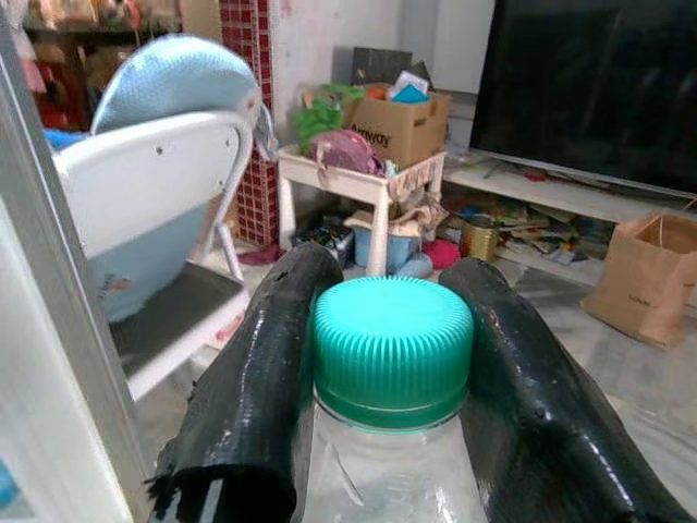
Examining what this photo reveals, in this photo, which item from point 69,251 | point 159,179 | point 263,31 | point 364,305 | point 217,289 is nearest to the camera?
point 364,305

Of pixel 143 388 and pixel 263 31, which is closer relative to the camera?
pixel 143 388

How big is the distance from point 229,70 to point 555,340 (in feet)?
2.218

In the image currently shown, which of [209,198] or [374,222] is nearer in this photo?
[209,198]

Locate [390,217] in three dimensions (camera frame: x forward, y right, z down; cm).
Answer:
(152.2, 14.4, -13.0)

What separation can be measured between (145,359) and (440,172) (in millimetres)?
1324

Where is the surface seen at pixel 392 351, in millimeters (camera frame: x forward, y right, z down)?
(67, 7, 15)

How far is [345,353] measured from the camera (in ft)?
0.227

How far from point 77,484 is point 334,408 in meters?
0.563

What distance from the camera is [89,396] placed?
484 millimetres

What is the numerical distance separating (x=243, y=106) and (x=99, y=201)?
28.2 cm

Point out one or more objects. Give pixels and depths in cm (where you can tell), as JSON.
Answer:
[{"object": "dark TV", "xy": [588, 76]}, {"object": "brown paper bag", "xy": [653, 278]}, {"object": "cardboard box", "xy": [398, 124]}, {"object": "teal cap", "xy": [392, 349], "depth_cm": 6.8}, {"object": "cluttered white side table", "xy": [369, 180], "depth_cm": 141.1}, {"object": "blue cushion", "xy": [180, 85], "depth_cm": 58.9}]

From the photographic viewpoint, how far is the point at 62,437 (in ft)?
1.520

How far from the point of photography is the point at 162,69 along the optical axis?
22.54 inches

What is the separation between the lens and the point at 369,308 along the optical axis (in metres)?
0.076

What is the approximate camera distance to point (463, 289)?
83 millimetres

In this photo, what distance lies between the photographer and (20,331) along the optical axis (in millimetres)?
399

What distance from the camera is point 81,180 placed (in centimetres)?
47.3
